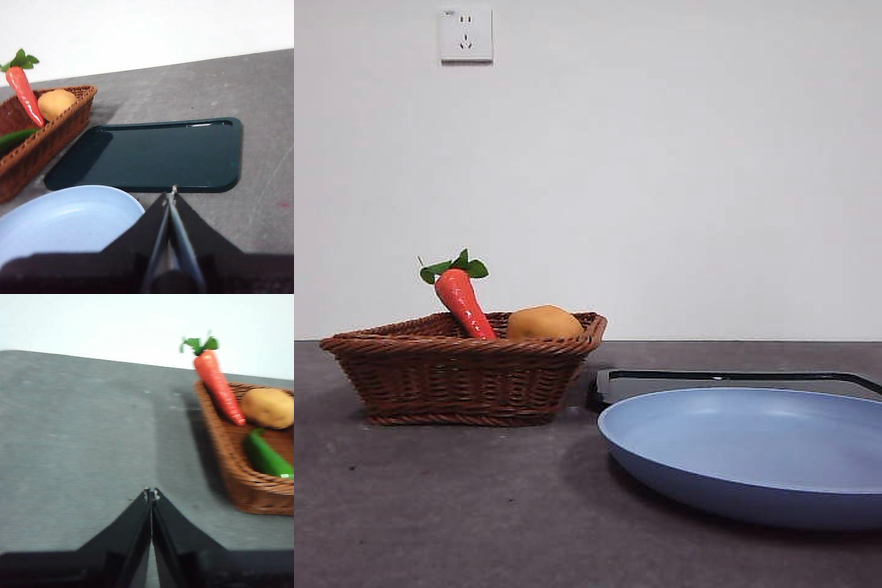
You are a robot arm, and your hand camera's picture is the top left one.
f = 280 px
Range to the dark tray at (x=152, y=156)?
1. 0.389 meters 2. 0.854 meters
1.

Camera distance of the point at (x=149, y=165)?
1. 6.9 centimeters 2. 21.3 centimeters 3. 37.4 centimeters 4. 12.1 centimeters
3.

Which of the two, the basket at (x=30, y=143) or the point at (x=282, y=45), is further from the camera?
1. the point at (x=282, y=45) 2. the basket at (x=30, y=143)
1.

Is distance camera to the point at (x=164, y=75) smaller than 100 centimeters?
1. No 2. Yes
2.

